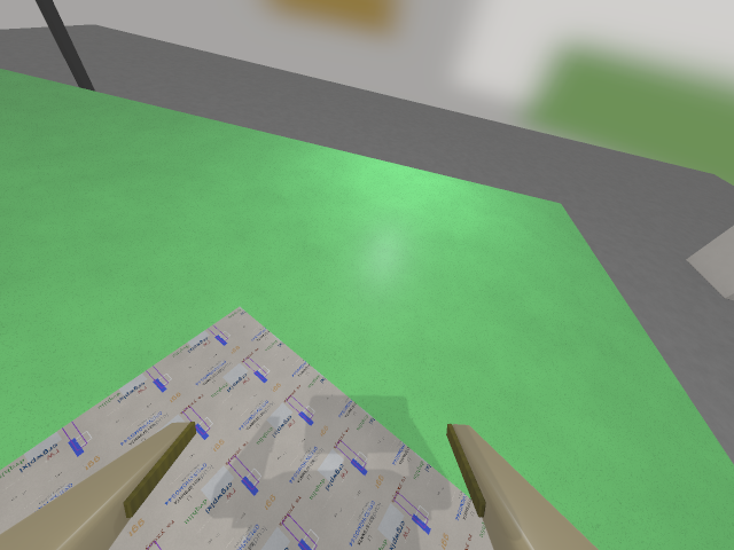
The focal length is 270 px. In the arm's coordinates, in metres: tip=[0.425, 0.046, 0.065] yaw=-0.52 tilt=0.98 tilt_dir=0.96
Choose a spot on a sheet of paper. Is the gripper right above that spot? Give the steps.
Sheet of paper: at (251, 458)
Spot straight below the gripper: (313, 480)
Offset right in the picture ≈ -0.046 m
Offset up in the picture ≈ 0.012 m
Picture right, in the arm's axes = (cos(yaw), sin(yaw)) = (cos(-0.52), sin(-0.52)) = (0.868, -0.497)
Picture up, in the arm's axes = (-sin(yaw), cos(yaw)) = (0.497, 0.868)
Move = offset right × picture right + offset up × picture up = -0.046 × (0.868, -0.497) + 0.012 × (0.497, 0.868) = (-0.034, 0.033) m
Goal = tip + move = (0.425, 0.046) + (-0.034, 0.033) = (0.391, 0.079) m
Length of the move = √((-0.034)² + 0.033²) = 0.047 m
Lined up (within 0.02 m)? 0.047 ≥ 0.02, so no
